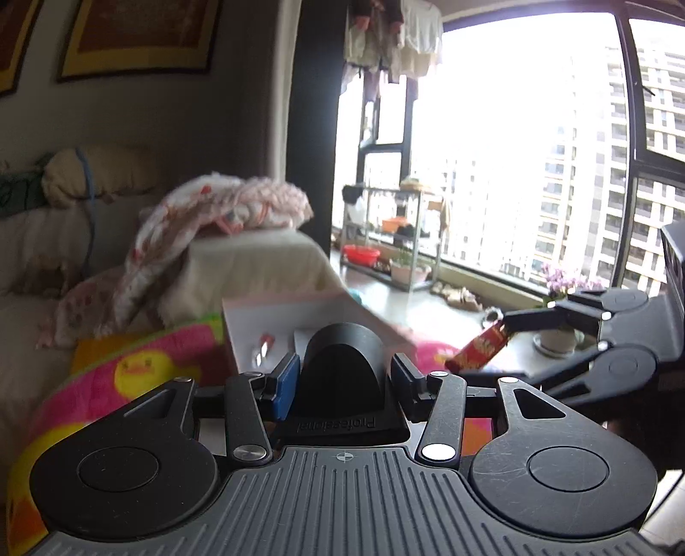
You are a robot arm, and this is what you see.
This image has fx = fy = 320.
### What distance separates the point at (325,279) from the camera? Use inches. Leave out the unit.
24.8

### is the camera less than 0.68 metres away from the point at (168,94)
no

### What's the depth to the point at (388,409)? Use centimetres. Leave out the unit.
11.4

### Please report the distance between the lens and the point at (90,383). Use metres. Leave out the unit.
0.296

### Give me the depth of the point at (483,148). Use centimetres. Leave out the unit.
223.8

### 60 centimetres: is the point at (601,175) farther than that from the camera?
yes

